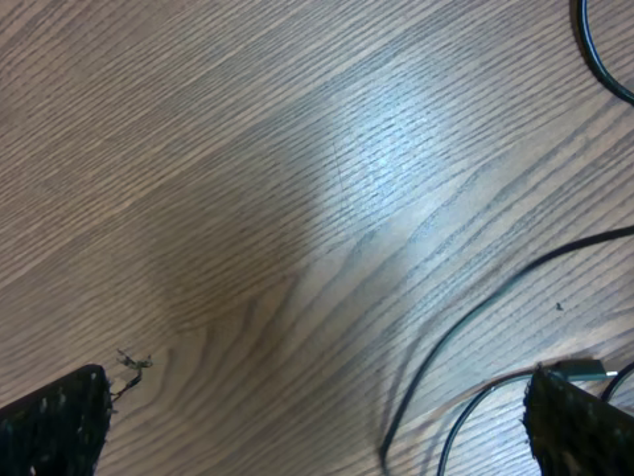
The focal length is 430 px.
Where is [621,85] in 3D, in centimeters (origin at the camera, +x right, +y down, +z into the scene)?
(18.1, -9.1, 25.0)

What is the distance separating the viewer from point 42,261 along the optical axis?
274 mm

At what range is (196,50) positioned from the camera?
26.0 cm

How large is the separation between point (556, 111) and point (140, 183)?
25.6 cm

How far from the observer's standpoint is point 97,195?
0.269 meters

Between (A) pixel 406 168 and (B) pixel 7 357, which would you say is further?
(B) pixel 7 357

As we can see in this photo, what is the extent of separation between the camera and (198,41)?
259 millimetres

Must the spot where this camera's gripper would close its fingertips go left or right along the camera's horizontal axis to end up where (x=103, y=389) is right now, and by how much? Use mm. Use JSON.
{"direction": "left", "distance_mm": 47}

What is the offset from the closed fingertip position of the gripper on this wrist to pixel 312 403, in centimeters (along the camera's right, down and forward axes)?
(-0.3, 7.2, 17.8)

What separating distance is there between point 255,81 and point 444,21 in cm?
11.8

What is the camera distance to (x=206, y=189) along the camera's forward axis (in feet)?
0.873

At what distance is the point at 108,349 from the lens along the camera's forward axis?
0.277 metres

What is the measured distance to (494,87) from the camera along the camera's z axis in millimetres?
253

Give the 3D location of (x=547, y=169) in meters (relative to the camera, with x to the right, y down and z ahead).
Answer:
(0.139, -0.041, 0.256)

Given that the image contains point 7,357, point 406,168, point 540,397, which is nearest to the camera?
point 540,397

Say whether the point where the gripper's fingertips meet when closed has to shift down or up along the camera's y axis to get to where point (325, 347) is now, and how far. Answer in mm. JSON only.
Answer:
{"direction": "down", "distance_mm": 35}

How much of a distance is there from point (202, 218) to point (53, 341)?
0.128 metres

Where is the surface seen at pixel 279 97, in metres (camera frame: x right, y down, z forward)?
(-0.023, -0.085, 0.260)

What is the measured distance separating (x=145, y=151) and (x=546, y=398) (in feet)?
0.822

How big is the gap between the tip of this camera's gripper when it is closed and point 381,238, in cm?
17.6

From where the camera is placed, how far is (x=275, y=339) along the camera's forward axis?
0.890 ft

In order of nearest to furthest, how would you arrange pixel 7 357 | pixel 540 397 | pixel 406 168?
pixel 540 397 < pixel 406 168 < pixel 7 357

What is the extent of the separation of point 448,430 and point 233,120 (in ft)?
0.774

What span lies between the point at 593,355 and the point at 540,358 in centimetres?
3.3

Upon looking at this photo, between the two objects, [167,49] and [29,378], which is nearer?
[167,49]

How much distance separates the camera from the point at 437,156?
258 millimetres
